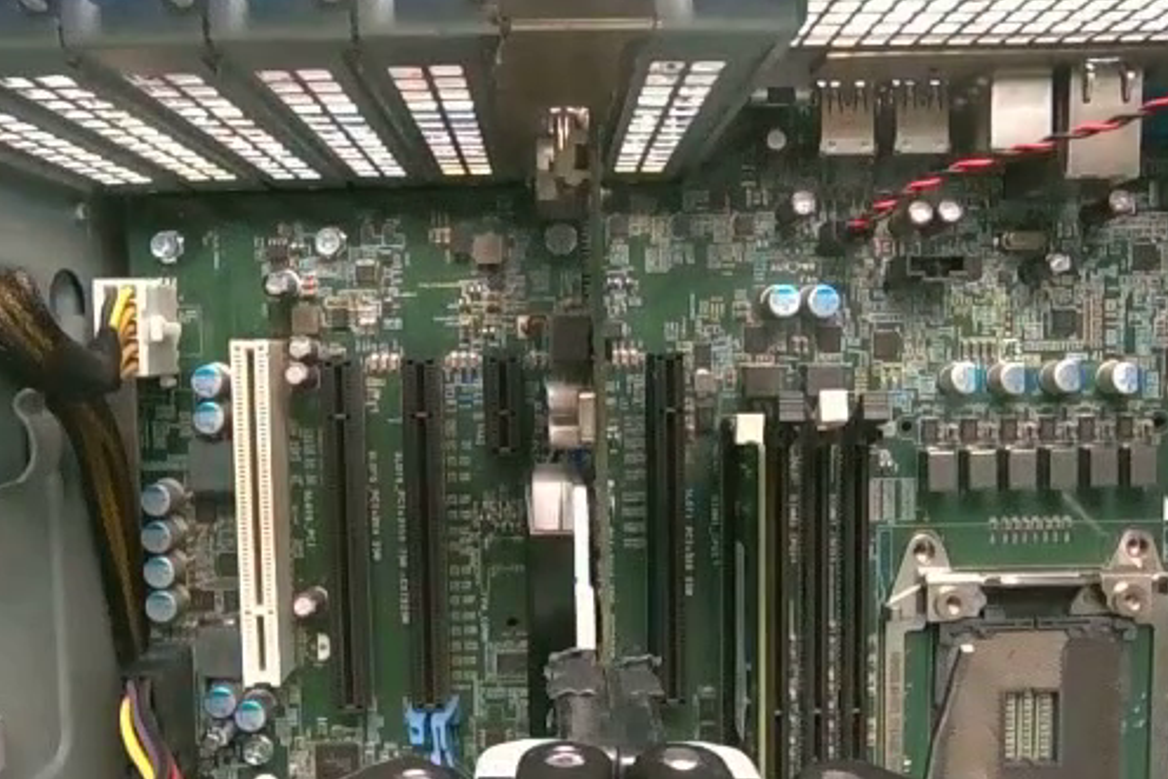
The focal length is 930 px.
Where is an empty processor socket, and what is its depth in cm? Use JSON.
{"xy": [1023, 716], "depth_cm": 24.1}
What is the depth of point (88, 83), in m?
0.142
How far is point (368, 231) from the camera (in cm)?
23.6
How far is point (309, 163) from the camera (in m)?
0.206
